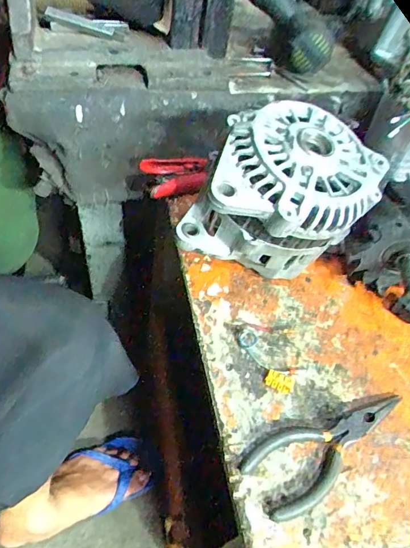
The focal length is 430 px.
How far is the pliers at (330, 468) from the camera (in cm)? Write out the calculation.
Edge pixels: (270, 519), (398, 397)
Physical size parallel to the image plane ~ 13.7 cm
Size in the image = sqrt((398 - 270)**2 + (519 - 397)**2) = 177 px
Depth = focal length * physical size / size in the image = 430 * 13.7 / 177 = 33.3 cm
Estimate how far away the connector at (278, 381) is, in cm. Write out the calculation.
Edge pixels: (263, 381), (294, 381)
Physical size parallel to the image plane ~ 2.7 cm
Size in the image = 294 - 263 = 31 px
Depth = focal length * physical size / size in the image = 430 * 2.7 / 31 = 37.5 cm
